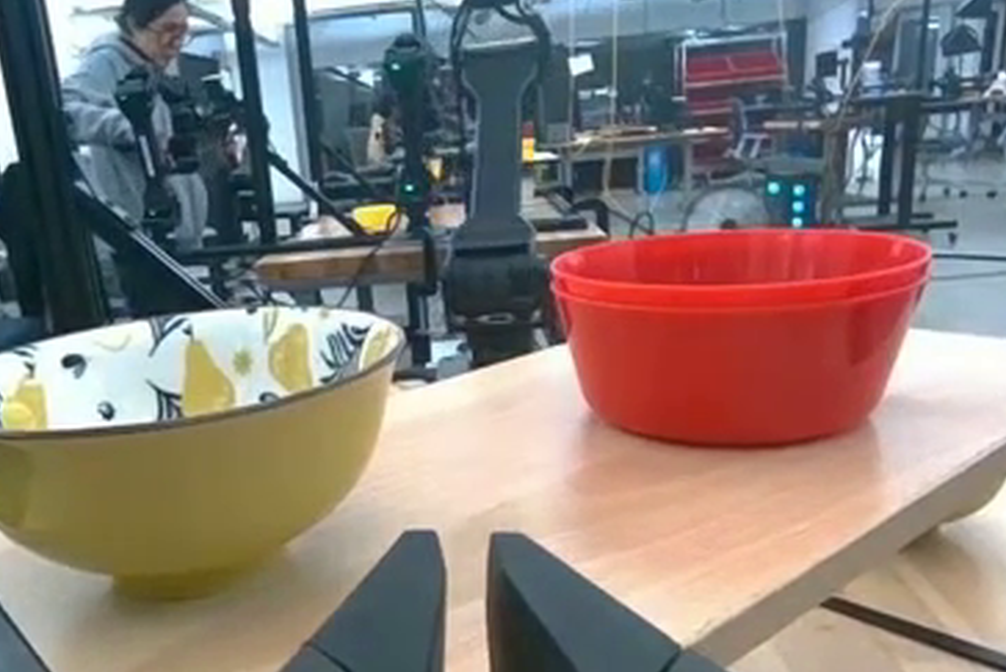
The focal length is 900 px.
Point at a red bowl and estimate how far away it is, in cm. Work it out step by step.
Location: (700, 377)
Opposite edges: (573, 365), (894, 365)
Span in pixels = 894 - 573 = 321 px
Actual span ≈ 9.7 cm
Depth = focal length × actual span / span in pixels = 900 × 9.7 / 321 = 27.2 cm
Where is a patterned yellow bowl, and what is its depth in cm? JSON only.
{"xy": [153, 443], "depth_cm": 17.1}
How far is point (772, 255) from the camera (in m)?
0.341
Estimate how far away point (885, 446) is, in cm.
26.7
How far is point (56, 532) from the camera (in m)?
0.191
